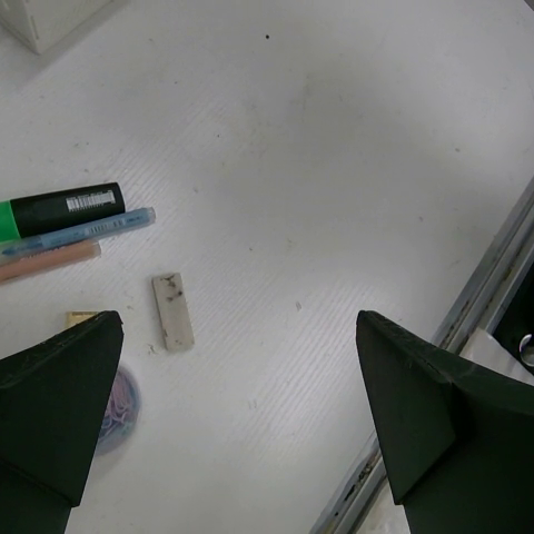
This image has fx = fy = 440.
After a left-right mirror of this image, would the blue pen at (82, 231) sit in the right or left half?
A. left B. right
B.
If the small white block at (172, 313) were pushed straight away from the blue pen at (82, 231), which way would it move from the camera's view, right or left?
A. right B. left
A.
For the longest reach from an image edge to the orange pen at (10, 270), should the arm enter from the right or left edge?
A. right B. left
A.
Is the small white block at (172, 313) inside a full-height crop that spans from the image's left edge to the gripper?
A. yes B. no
A.
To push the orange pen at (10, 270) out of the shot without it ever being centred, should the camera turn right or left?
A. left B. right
B.
